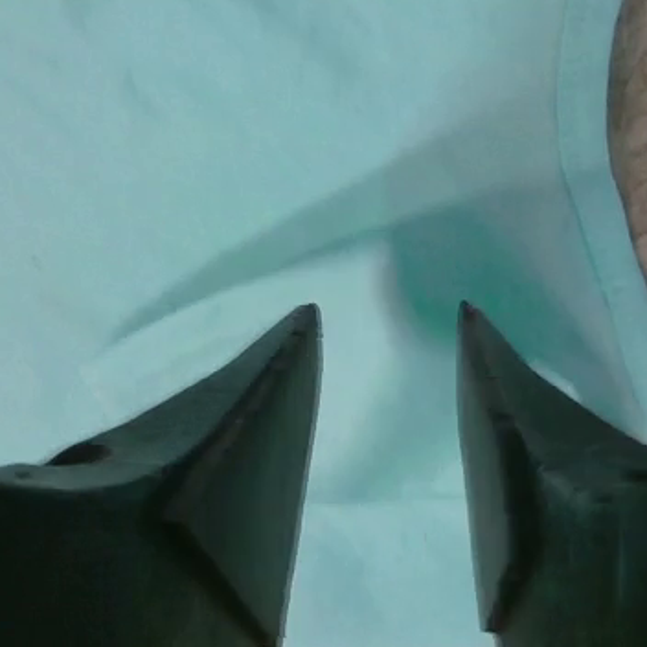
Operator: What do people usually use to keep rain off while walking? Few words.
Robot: An umbrella
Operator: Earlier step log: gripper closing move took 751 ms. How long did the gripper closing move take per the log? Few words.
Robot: 751 ms
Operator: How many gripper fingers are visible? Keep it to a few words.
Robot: Two fingers
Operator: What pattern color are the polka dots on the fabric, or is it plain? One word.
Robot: Plain
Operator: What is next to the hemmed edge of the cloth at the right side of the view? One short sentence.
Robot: A brown, textured surface is next to the hemmed edge.
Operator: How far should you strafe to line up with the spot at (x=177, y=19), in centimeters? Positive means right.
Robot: -7.7
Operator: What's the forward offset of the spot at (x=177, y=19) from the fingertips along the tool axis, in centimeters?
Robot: 13.6
